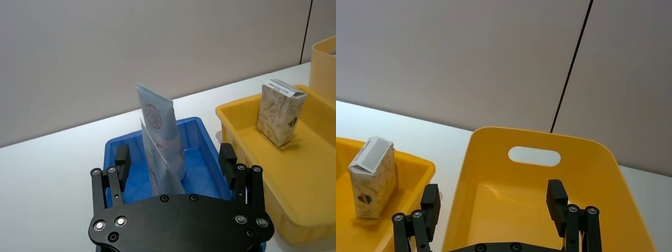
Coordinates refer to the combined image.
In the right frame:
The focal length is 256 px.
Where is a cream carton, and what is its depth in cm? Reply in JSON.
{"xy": [373, 178], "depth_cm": 30.7}
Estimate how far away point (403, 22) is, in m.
0.44
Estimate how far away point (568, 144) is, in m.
0.38
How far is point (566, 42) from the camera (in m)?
0.39
